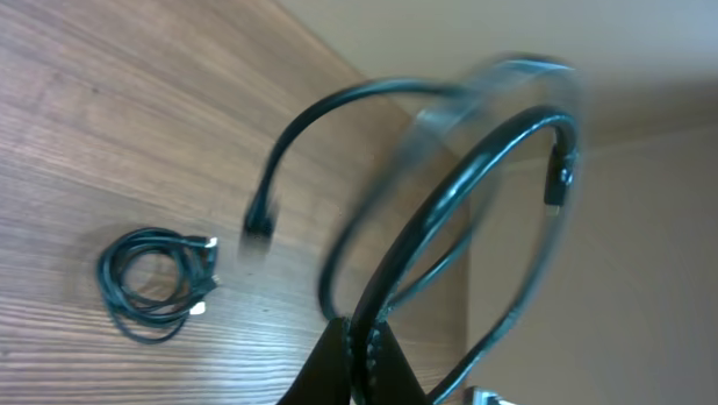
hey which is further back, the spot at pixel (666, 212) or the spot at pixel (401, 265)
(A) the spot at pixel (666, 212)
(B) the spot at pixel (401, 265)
(A)
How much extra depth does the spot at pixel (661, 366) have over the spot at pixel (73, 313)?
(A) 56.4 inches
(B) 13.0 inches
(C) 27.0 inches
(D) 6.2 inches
(B)
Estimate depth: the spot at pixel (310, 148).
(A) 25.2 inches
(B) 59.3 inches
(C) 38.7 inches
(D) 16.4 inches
(A)
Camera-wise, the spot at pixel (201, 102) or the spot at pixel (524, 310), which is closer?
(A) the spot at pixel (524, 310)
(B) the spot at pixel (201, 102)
(B)
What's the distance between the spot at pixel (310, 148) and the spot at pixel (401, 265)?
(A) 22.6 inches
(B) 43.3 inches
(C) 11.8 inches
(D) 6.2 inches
(A)
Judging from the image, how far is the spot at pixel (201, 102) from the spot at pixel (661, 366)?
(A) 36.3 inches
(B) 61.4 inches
(A)
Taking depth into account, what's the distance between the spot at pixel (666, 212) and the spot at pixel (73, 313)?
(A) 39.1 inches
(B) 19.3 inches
(A)
